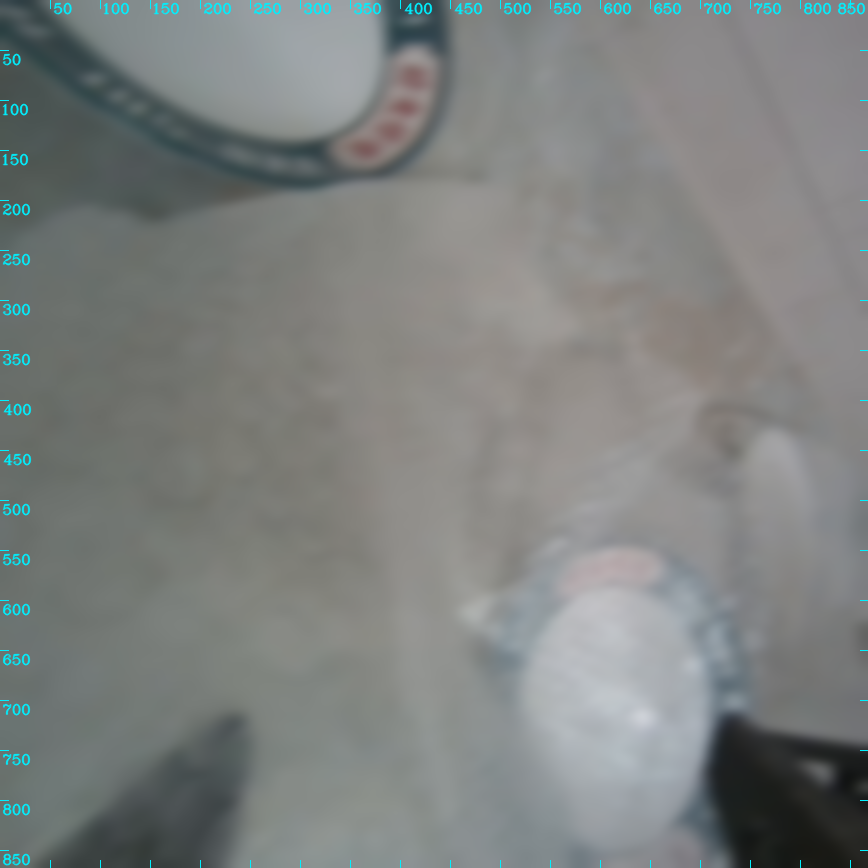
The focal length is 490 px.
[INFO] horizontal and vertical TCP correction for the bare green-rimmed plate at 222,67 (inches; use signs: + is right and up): (-4, 5)
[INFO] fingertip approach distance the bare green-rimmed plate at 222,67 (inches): 6
